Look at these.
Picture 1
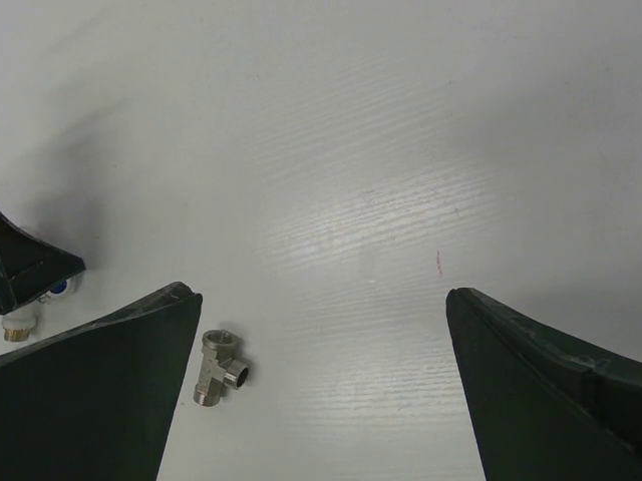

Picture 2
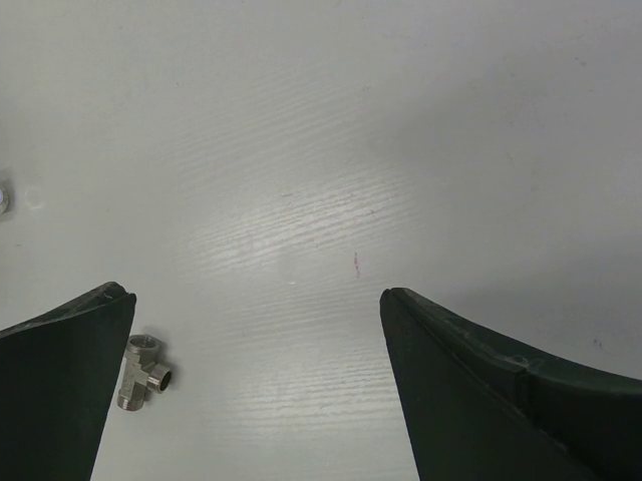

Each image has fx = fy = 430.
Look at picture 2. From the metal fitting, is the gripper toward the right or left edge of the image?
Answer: Right.
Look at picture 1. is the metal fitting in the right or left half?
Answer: Left.
